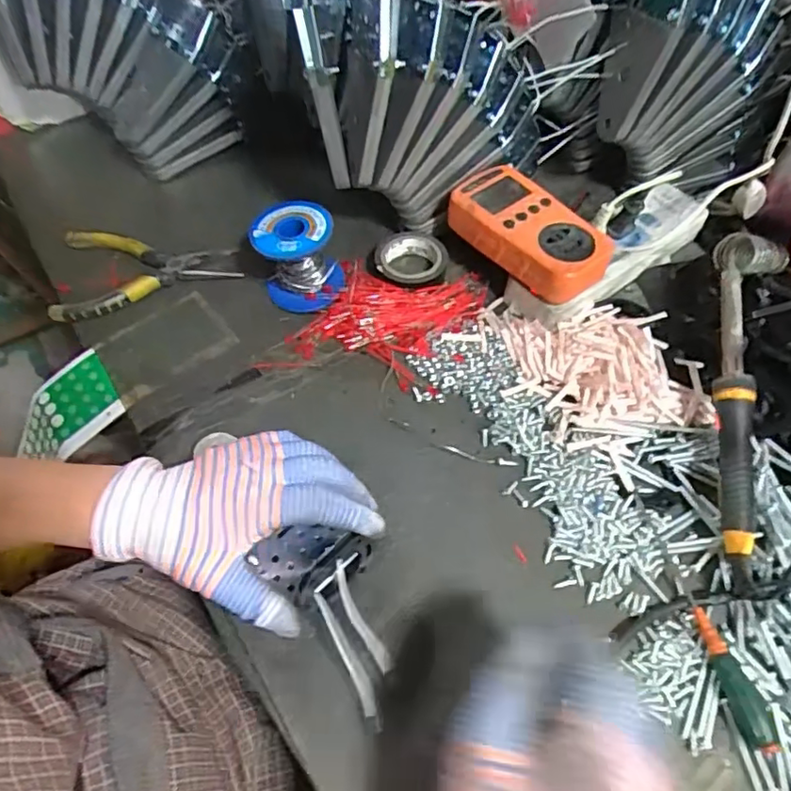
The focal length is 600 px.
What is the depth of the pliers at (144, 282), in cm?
49.8
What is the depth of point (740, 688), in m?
0.332
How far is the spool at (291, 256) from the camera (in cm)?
47.6
